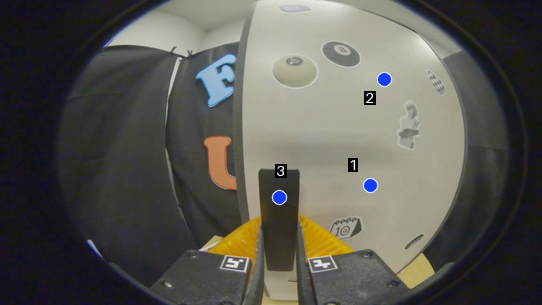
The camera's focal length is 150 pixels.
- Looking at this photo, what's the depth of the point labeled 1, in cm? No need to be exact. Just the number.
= 13
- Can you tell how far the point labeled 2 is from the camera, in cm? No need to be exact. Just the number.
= 12
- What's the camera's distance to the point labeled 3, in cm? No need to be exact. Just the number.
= 11
